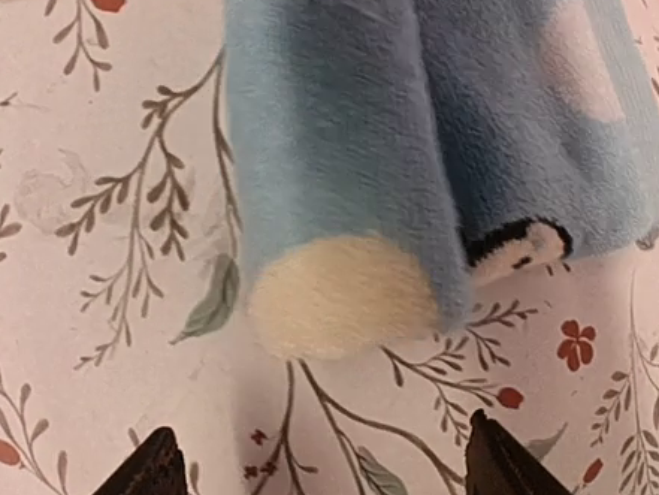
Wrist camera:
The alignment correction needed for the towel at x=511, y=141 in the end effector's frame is 5.0 centimetres to the right and 4.4 centimetres up.
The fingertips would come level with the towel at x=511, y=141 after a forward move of 5.9 centimetres.
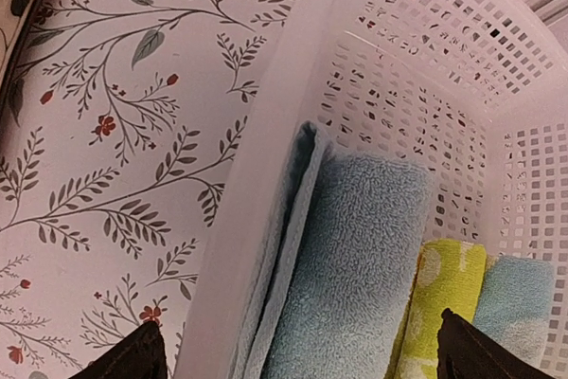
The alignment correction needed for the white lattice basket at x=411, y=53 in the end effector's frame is 9.7 centimetres to the right and 7.4 centimetres up.
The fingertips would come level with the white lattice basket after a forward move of 21.0 centimetres.
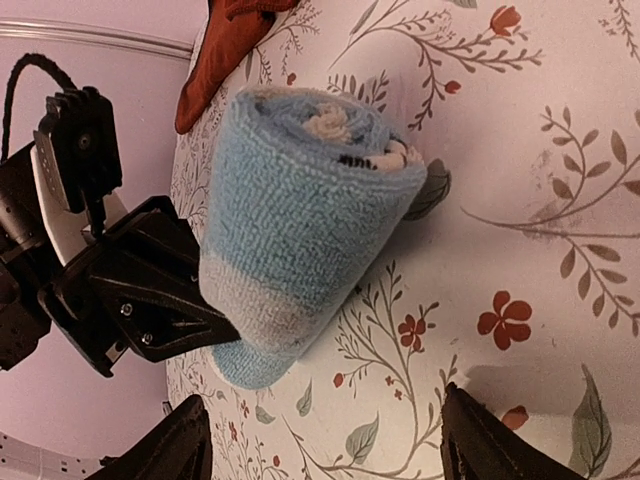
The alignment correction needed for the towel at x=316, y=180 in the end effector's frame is 0.2 centimetres to the left and 6.5 centimetres up.
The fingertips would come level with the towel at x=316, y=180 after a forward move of 1.6 centimetres.
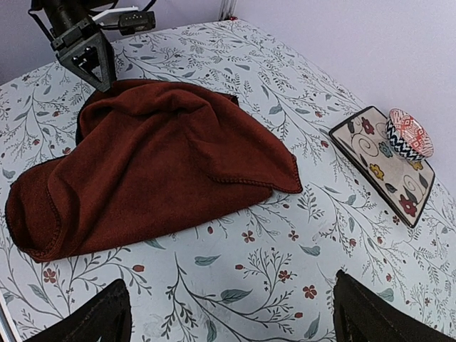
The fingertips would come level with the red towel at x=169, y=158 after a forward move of 19.6 centimetres.
